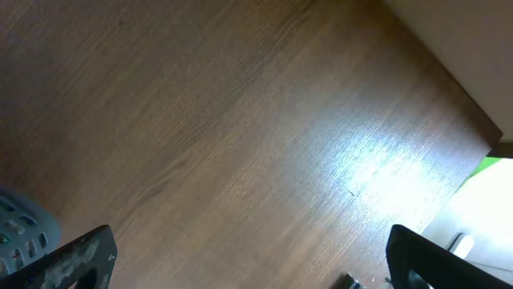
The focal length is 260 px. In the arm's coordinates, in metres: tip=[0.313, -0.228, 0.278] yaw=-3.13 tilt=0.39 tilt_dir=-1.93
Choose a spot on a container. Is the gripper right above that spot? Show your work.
Container: at (19, 229)
Spot straight below the gripper: (225, 154)
Offset right in the picture ≈ -0.226 m
Offset up in the picture ≈ -0.072 m
Picture right, in the arm's axes = (cos(yaw), sin(yaw)) = (cos(-3.13), sin(-3.13)) = (-1.000, -0.012)
Picture up, in the arm's axes = (-sin(yaw), cos(yaw)) = (0.012, -1.000)
Move = offset right × picture right + offset up × picture up = -0.226 × (-1.000, -0.012) + (-0.072) × (0.012, -1.000) = (0.225, 0.075) m
Goal = tip + move = (0.313, -0.228) + (0.225, 0.075) = (0.538, -0.153) m
Length of the move = √(0.225² + 0.075²) = 0.237 m
Lined up (within 0.02 m)? 0.237 ≥ 0.02, so no
